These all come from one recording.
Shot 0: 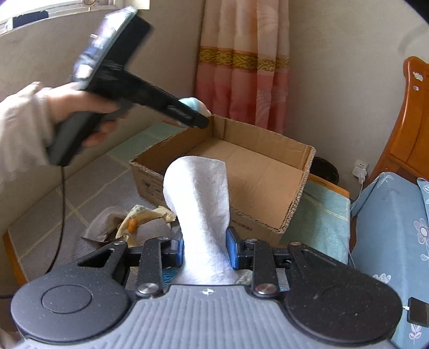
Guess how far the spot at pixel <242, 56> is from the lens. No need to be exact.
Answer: 58 cm
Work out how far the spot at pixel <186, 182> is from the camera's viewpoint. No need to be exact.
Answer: 14 cm
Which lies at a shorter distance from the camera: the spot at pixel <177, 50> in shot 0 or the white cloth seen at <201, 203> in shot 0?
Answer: The white cloth seen at <201, 203> in shot 0
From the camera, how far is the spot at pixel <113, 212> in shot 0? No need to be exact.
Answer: 29 cm
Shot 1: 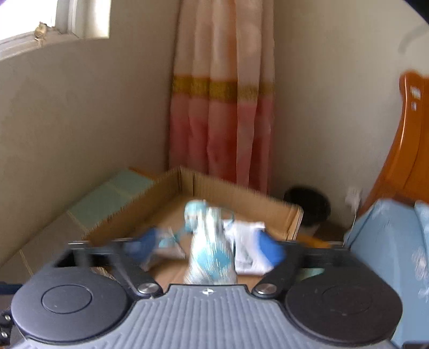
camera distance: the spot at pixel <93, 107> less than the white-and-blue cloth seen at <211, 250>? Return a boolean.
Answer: False
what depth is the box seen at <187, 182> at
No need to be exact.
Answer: 41 cm
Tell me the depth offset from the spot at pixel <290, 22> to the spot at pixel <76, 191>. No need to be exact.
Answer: -21 cm
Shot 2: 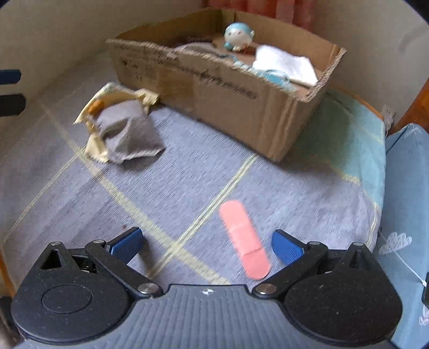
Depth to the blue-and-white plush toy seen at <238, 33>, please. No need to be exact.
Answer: 24 cm
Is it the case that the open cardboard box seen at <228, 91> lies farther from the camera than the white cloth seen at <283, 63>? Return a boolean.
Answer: False
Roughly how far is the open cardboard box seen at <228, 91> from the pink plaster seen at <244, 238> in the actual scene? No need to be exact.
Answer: 12 cm
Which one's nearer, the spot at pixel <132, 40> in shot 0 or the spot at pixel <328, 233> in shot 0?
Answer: The spot at pixel <132, 40> in shot 0
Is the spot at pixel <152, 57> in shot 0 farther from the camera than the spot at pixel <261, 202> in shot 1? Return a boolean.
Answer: True
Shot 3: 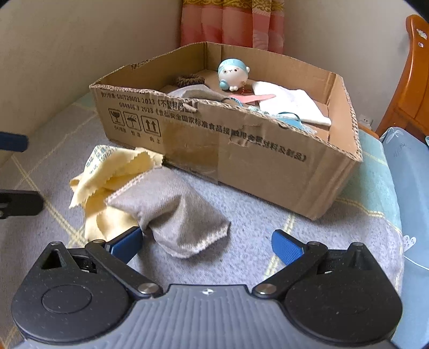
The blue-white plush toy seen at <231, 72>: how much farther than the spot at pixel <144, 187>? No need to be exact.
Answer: 10 cm
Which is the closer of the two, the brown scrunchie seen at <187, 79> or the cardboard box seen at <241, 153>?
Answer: The cardboard box
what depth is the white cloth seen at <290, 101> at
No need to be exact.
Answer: 24 cm
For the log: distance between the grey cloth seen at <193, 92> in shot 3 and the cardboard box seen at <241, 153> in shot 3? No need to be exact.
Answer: 11 cm
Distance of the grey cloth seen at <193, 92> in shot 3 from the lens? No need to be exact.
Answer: 21 cm
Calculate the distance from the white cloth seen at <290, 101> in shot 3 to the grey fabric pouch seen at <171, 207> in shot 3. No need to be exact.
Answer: 21 cm
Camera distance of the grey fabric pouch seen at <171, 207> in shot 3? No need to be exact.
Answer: 14 cm
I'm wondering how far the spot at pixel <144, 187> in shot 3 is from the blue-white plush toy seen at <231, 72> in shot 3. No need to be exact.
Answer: 21 cm
